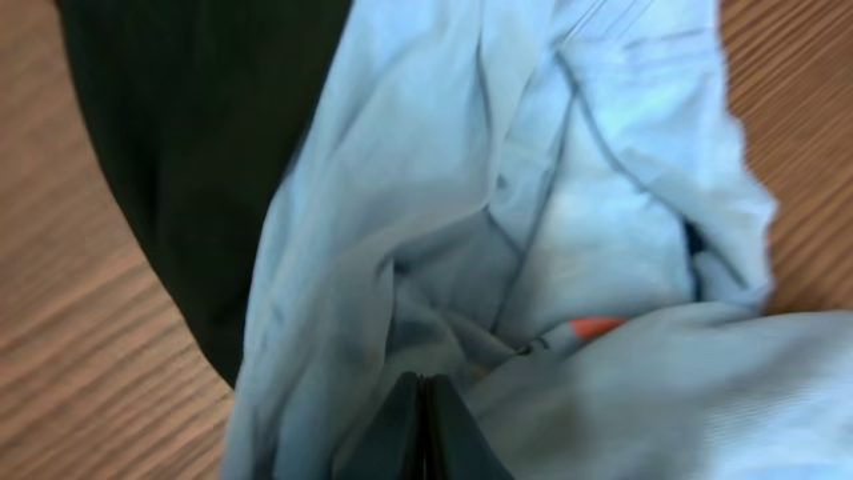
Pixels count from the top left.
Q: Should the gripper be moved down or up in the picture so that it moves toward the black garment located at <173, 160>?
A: up
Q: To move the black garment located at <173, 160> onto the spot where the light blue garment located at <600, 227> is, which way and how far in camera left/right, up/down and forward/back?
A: 14.8 centimetres to the right; 2.0 centimetres down; 3.3 centimetres forward
